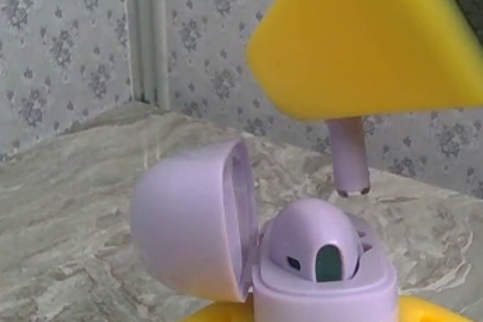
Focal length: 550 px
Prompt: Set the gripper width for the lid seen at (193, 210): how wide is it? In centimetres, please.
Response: 1.9 centimetres wide.

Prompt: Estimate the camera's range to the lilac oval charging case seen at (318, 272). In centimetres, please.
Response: Around 7.2 centimetres.

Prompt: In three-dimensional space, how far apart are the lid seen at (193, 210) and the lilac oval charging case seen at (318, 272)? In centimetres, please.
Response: I get 1.8 centimetres.

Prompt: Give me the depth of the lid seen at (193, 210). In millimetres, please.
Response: Depth: 73 millimetres.

